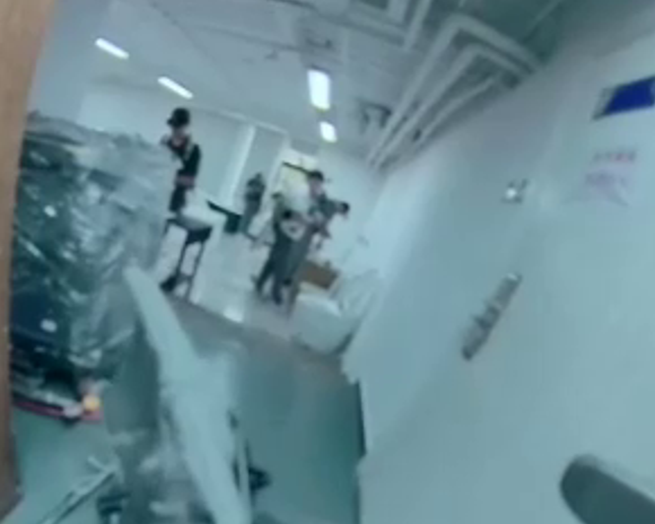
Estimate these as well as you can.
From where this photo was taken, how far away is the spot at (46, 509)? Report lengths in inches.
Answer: approx. 23.6 in
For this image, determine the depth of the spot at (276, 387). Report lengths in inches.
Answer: approx. 75.2 in
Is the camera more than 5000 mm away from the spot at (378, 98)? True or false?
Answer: false
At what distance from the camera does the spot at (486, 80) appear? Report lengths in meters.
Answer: approx. 2.136 m
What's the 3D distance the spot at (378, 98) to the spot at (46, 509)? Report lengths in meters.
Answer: approx. 4.588 m
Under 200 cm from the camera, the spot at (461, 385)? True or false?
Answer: true
